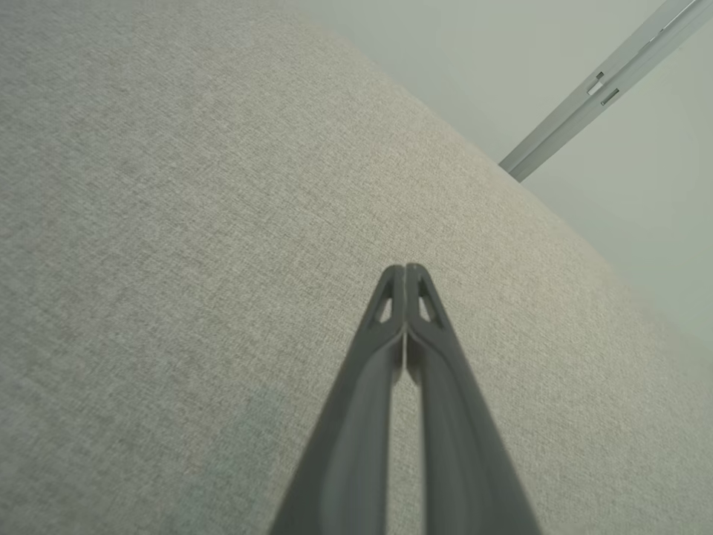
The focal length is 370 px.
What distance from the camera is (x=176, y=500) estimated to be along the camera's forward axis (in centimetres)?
12.7

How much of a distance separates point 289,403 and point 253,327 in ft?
0.116

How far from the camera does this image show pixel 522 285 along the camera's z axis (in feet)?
0.891

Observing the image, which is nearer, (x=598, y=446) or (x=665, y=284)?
(x=598, y=446)

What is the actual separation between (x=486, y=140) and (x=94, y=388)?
737 mm

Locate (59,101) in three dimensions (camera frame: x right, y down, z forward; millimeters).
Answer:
(-136, -76, 171)

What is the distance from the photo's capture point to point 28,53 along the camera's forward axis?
17.6 centimetres

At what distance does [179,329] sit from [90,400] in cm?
3.5

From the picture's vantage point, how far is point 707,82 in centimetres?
51.3

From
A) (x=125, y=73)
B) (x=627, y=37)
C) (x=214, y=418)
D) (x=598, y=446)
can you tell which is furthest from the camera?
(x=627, y=37)

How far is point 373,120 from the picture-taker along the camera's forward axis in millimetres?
299

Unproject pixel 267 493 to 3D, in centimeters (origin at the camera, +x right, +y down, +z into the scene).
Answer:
(-3.2, 8.3, 13.7)

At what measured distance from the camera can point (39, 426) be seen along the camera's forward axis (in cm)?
12.0

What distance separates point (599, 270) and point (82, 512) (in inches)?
17.91

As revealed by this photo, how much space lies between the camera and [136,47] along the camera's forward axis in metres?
0.213

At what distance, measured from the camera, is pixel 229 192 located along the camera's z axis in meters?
0.188

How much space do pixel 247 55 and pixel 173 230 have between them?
16.8 cm

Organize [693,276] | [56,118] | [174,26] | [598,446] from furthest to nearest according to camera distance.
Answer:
[693,276] > [174,26] > [598,446] > [56,118]

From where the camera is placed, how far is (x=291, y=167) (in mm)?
218

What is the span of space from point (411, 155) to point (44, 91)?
0.228 metres

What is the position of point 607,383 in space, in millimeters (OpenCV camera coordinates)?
(193, 90, 259)

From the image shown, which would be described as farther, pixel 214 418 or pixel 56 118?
pixel 56 118

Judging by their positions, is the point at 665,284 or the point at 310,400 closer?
the point at 310,400
